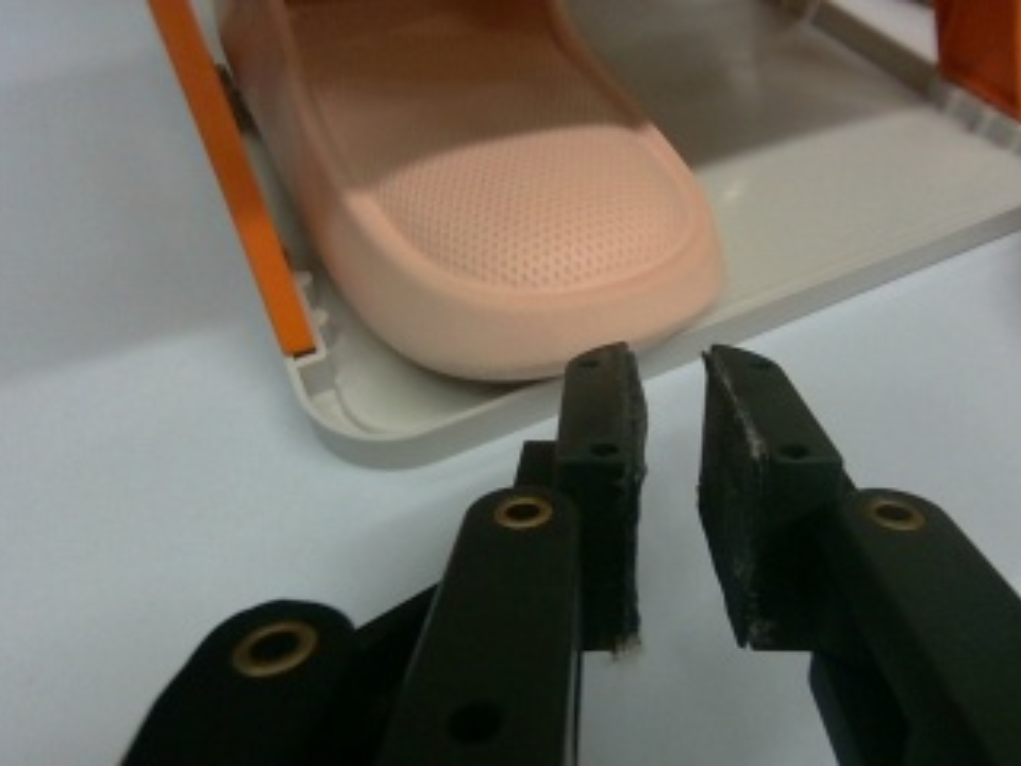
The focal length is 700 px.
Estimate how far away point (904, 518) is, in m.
0.07
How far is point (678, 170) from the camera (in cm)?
16.4
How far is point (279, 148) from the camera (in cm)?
17.5
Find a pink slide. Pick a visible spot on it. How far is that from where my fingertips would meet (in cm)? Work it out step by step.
Where the fingertips would meet: at (662, 429), depth ≈ 11.4 cm
Pink slide: at (486, 193), depth ≈ 14.5 cm
Forward = object depth − fingertip depth = 14.5 − 11.4 = 3.1 cm
Right of the fingertips ≈ -3.4 cm
Down from the fingertips ≈ -4.7 cm
Straight-line distance = √(forward² + right² + down²) = √(3.1² + (-3.4)² + (-4.7)²) = 6.6 cm
